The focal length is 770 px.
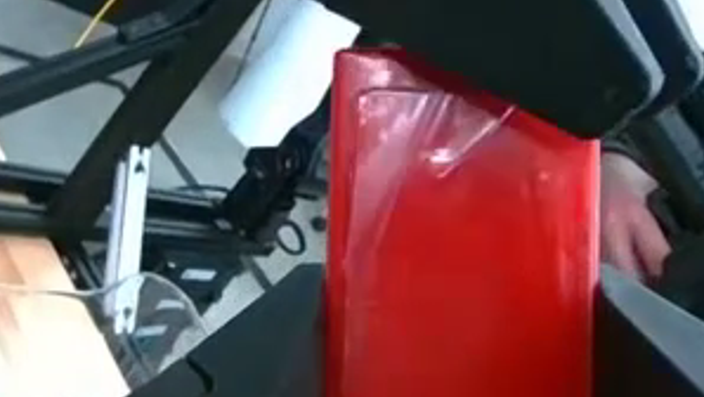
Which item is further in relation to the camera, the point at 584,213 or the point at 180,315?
the point at 180,315

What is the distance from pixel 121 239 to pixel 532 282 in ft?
1.93

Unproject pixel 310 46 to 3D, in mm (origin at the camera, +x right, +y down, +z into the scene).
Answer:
(-187, -699, 3484)

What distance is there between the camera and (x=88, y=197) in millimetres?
662

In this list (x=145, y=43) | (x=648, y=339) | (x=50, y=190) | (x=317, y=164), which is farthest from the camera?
(x=317, y=164)

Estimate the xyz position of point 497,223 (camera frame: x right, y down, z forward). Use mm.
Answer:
(18, 3, 96)

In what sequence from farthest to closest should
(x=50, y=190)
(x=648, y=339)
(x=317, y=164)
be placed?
(x=317, y=164) → (x=50, y=190) → (x=648, y=339)

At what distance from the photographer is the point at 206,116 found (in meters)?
3.63

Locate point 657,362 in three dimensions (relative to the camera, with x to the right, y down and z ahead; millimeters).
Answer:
(30, 16, 75)

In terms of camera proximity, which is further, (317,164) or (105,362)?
(317,164)

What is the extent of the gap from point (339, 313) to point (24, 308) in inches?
21.61

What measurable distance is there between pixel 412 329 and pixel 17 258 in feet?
1.95

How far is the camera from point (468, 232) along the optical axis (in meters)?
0.10

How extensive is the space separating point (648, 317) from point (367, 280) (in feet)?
0.11

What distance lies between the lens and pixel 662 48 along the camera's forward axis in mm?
101

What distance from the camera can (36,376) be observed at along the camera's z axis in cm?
54.0

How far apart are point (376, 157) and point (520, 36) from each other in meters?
0.02

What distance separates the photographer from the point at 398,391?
9.6cm

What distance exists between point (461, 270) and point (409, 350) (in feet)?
0.04

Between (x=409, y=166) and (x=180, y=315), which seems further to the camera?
(x=180, y=315)

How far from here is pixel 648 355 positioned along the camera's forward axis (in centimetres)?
7.7

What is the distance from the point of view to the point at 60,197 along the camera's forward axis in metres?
0.66

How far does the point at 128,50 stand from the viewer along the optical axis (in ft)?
1.87
